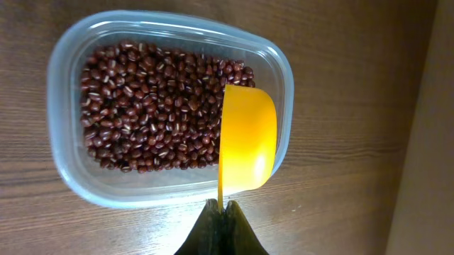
<question>distance gripper fingertips→the bowl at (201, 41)?</question>
<answer>around 10.7cm</answer>
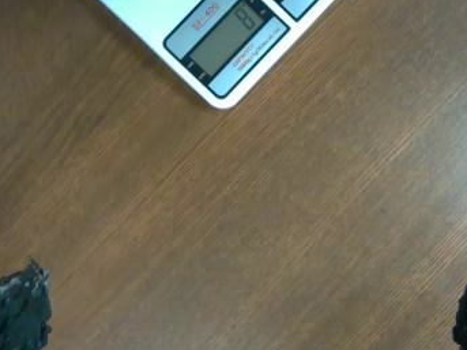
<question>distance gripper fingertips→the white scale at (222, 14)?</question>
<answer>around 23.5cm</answer>
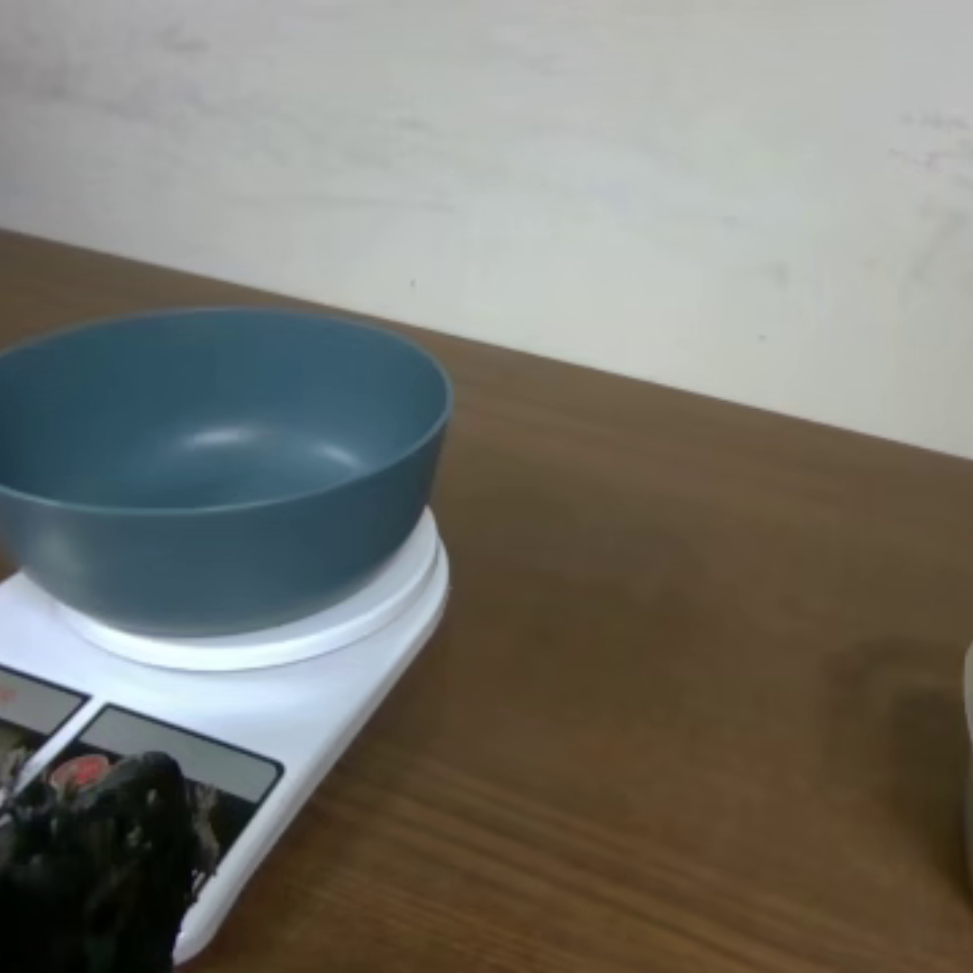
<question>distance gripper fingertips→the bowl at (190, 450)?</question>
<answer>around 34.5cm</answer>
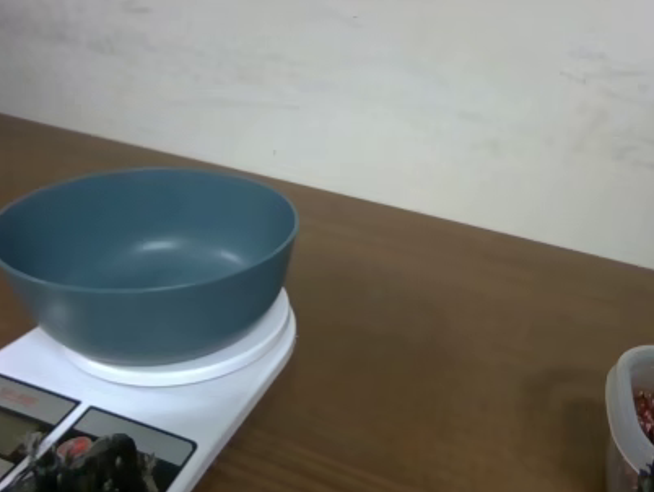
<question>distance gripper fingertips→the bowl at (140, 254)?</question>
<answer>around 34.5cm</answer>
